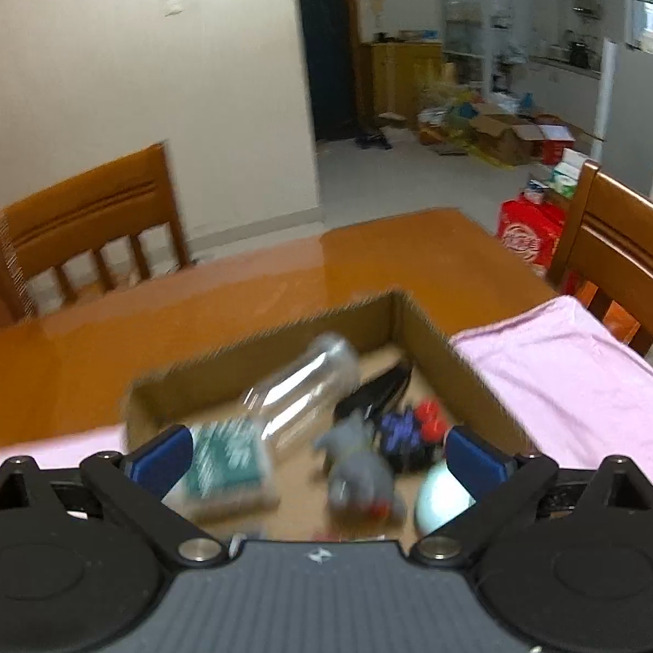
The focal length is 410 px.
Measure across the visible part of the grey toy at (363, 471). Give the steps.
Actual size ≈ 4.0 cm
Endpoints: (328, 485), (386, 463)
Size in the image = √((386 − 328)² + (485 − 463)²) = 62 px
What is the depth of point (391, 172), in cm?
265.8
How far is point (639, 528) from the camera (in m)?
0.051
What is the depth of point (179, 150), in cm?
171.8
